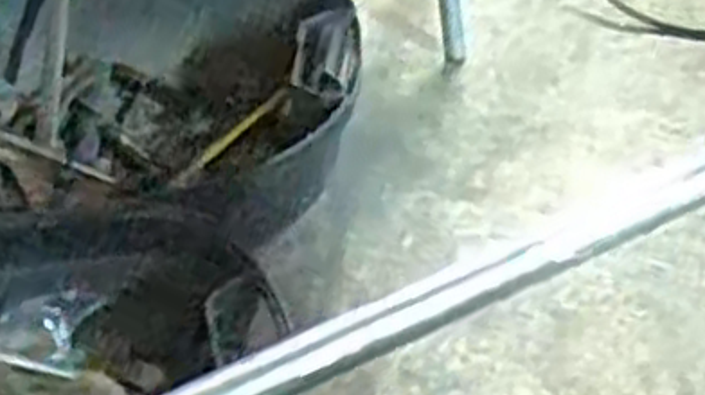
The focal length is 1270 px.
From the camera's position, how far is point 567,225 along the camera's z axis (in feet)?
3.70

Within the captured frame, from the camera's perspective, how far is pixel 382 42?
1.27 metres

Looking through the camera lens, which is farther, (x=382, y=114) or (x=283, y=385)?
(x=382, y=114)

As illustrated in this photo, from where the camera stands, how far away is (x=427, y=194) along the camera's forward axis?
1133 millimetres

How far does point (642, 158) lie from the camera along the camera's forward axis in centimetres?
116.3

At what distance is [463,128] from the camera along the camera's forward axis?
1200 millimetres

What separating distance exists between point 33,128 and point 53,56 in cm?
8.2

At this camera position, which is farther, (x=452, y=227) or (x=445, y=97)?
(x=445, y=97)

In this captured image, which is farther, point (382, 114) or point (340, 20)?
point (382, 114)

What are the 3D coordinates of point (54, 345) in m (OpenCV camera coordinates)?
(-0.229, 0.114, 0.988)

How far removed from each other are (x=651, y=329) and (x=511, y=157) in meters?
0.25

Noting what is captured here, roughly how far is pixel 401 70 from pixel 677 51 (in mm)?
275

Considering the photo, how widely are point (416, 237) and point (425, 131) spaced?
130 mm

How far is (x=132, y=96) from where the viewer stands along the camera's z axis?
4.034ft

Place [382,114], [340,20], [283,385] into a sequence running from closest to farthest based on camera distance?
1. [283,385]
2. [340,20]
3. [382,114]

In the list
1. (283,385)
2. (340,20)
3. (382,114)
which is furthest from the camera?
(382,114)

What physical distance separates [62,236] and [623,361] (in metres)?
0.43

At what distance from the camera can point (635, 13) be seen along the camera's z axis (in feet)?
4.27

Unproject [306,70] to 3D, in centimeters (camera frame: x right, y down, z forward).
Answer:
(-4.0, -11.1, 111.4)

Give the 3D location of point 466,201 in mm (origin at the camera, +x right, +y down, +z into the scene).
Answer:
(101, 4, 1120)

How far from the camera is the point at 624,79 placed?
1237 millimetres

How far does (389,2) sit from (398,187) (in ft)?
1.01

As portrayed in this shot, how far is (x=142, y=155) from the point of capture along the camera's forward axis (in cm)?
116.0
